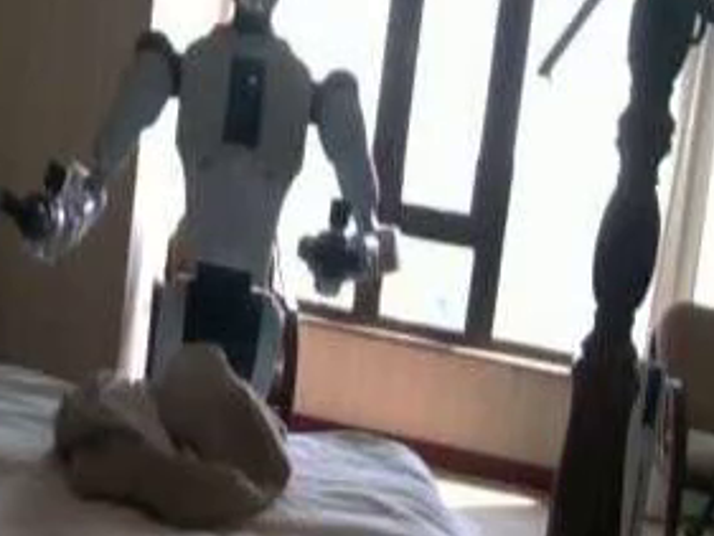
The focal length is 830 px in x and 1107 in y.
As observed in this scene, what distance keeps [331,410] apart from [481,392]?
30.22 inches

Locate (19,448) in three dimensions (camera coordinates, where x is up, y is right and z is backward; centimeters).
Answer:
(-19.7, -49.1, -113.2)

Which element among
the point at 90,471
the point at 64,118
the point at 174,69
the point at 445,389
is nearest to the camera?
the point at 90,471

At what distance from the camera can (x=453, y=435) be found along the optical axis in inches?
171.78

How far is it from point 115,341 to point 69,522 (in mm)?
2474

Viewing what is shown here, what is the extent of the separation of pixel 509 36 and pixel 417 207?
0.82 m

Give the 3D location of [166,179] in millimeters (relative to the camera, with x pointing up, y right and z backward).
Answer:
(311, -892, -3782)

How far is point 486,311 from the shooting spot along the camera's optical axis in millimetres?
4670

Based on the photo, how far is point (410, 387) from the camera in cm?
438.7

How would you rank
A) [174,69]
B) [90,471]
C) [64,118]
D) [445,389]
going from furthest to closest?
[445,389] > [64,118] > [174,69] > [90,471]

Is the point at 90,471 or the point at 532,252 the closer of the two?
the point at 90,471

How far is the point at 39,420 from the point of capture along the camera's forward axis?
1292 mm

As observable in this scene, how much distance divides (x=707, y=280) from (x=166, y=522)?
155.20 inches

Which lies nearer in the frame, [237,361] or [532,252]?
[237,361]

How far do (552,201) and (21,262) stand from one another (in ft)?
9.18

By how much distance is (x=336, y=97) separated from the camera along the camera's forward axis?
6.097 feet

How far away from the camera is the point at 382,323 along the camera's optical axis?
457.5cm

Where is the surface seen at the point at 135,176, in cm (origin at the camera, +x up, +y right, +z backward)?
(28.3, -91.3, -332.1)

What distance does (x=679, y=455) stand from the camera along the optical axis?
11.256ft

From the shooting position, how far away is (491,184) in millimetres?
4660

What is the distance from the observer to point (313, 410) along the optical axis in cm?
437.8

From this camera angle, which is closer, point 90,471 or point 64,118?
point 90,471

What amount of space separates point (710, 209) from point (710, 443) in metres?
1.14
